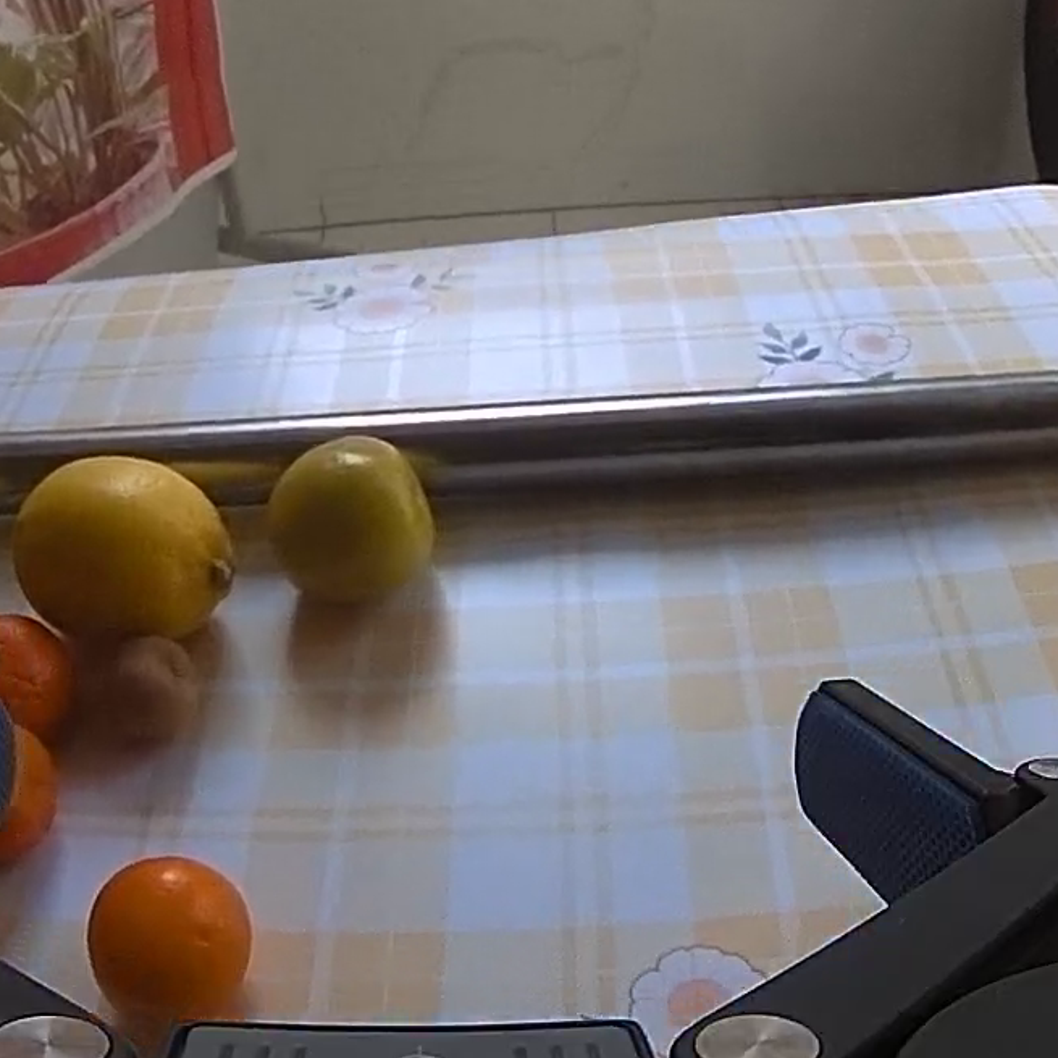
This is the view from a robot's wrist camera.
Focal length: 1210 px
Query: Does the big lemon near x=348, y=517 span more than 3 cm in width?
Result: yes
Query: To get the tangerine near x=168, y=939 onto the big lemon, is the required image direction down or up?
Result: up
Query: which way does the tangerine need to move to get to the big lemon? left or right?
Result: right
